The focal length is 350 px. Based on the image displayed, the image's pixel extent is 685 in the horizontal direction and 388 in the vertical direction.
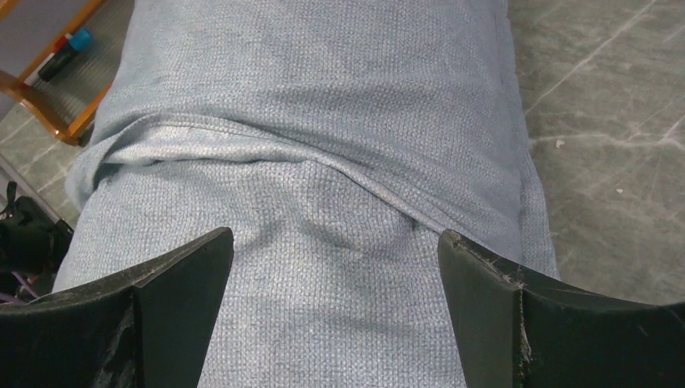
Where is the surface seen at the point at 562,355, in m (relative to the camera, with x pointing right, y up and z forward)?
(0.039, -0.029, 0.063)

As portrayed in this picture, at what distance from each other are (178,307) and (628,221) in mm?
424

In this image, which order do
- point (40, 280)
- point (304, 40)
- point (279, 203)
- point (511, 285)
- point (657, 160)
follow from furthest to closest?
point (40, 280) → point (657, 160) → point (304, 40) → point (279, 203) → point (511, 285)

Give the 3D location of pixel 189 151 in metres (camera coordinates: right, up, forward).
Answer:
(-0.090, 0.023, 0.197)

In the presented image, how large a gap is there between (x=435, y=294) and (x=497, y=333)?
0.095 m

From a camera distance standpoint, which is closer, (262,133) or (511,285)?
(511,285)

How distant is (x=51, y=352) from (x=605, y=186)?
0.450 metres

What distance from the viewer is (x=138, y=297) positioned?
0.271 ft

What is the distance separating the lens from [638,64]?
1.295 feet

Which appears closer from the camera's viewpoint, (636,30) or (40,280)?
(636,30)

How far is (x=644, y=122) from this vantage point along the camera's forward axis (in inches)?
14.88

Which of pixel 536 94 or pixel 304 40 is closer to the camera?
pixel 304 40

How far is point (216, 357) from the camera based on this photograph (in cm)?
19.1

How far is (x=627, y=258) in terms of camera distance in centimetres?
34.9

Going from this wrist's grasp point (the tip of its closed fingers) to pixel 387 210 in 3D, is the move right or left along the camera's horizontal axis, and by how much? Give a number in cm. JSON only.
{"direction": "right", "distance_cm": 2.6}

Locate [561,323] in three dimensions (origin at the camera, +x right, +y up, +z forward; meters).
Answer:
(0.038, -0.024, 0.063)

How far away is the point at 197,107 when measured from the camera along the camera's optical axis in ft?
0.675

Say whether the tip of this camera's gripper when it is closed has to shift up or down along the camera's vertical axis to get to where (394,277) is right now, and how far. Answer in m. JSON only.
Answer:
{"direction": "down", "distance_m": 0.025}

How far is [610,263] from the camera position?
0.351m

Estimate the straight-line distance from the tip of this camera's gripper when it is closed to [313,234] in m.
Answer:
0.039

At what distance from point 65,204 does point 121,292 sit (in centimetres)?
58.0

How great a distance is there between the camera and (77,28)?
592 mm

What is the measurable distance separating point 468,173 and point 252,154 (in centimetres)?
12.9

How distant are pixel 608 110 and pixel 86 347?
0.486 metres

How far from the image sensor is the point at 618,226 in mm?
358

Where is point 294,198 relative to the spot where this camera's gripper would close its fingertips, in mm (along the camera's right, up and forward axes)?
(-24, 15, 41)

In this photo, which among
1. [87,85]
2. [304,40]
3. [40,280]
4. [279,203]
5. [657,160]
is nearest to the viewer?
[279,203]
